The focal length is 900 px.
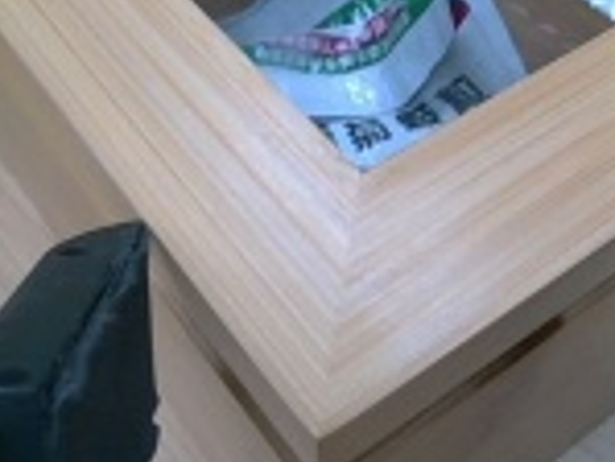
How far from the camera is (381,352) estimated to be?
3.66 inches

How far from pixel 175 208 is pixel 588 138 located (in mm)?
50

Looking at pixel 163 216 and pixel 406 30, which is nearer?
pixel 163 216

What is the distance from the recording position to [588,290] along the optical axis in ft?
0.325

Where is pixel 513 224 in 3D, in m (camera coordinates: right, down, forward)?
(0.023, -0.001, 0.101)

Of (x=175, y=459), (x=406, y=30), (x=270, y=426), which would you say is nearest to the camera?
(x=270, y=426)

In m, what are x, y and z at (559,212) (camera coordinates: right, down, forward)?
(0.029, -0.002, 0.102)

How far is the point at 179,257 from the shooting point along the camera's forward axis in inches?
3.79

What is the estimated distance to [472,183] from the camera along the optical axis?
105mm

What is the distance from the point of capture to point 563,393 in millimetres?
141

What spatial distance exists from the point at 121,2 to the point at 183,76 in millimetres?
13

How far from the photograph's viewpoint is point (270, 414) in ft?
0.323

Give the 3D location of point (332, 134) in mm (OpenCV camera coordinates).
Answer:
(4, -15, 143)

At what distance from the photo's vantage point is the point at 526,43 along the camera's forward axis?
0.154 metres

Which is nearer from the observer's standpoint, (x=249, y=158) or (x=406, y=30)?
(x=249, y=158)

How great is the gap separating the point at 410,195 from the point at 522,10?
6.3cm

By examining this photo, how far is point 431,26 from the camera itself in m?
0.135

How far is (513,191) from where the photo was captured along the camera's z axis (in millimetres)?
104

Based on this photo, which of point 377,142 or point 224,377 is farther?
point 377,142

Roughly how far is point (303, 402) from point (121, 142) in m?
0.042

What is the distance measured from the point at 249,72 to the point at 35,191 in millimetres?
101

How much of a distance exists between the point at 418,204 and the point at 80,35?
5.1cm

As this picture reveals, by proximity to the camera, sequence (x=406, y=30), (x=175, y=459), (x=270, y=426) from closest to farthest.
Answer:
(x=270, y=426) < (x=406, y=30) < (x=175, y=459)
